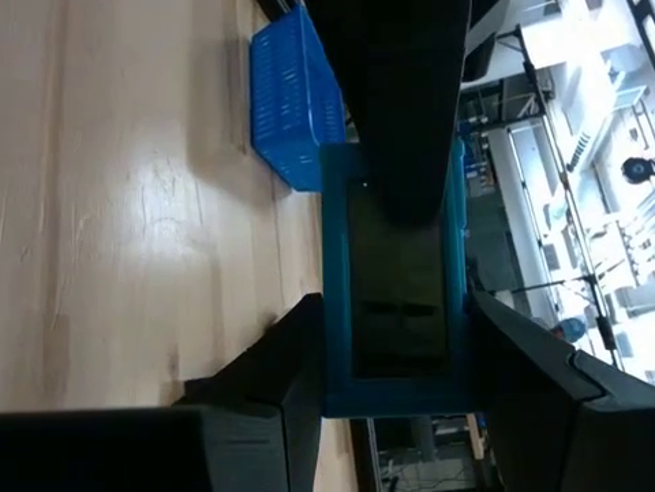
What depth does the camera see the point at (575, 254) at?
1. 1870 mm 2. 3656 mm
2. 3656 mm

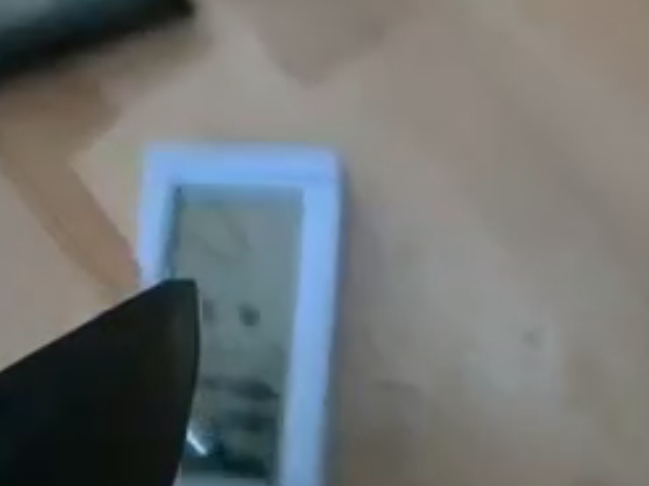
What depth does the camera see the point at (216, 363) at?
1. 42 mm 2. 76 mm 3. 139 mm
3. 139 mm

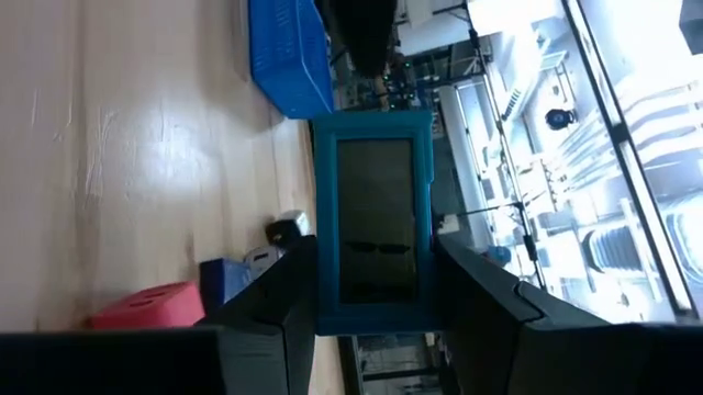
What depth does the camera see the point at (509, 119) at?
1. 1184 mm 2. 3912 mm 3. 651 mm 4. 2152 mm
2. 3912 mm

